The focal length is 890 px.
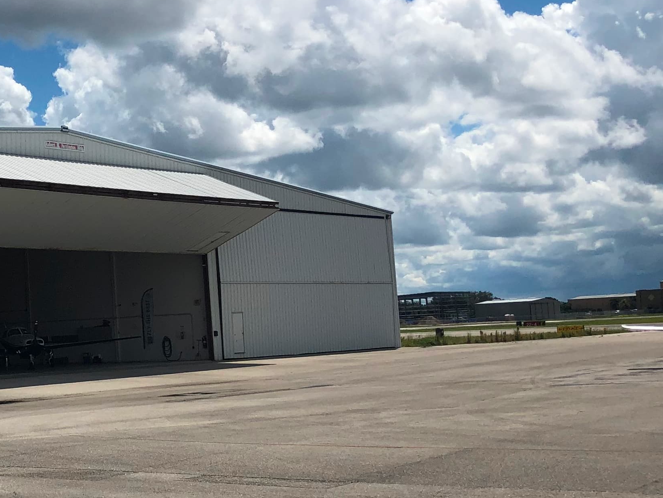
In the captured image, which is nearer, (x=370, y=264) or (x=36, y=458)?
(x=36, y=458)

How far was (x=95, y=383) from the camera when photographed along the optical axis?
91.0 feet

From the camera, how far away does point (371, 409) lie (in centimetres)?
1510

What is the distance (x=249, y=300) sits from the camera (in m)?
42.8

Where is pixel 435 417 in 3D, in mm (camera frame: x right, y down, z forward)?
(1545, 2497, 13503)

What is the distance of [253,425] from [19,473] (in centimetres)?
459

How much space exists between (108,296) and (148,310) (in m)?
2.96

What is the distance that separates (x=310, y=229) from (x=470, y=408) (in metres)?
31.9

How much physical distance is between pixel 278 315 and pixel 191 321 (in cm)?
426

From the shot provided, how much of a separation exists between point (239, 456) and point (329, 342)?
36490 millimetres

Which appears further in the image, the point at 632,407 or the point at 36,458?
the point at 632,407

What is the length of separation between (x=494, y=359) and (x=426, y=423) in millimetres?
18600

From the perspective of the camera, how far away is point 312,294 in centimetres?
4587

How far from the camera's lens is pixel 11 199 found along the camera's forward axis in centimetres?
2987

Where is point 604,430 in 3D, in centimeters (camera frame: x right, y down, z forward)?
(331, 220, 1114)

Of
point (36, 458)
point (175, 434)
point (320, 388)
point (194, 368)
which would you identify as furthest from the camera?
point (194, 368)

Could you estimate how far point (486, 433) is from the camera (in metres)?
11.4

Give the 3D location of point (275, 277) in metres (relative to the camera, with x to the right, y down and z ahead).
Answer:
(-2.79, 1.42, 43.94)

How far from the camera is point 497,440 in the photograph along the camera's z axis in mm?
10618

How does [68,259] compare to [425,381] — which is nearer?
[425,381]

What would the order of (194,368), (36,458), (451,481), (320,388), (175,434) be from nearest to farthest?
(451,481) → (36,458) → (175,434) → (320,388) → (194,368)

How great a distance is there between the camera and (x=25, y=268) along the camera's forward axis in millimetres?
47990

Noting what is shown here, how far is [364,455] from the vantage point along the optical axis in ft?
32.2
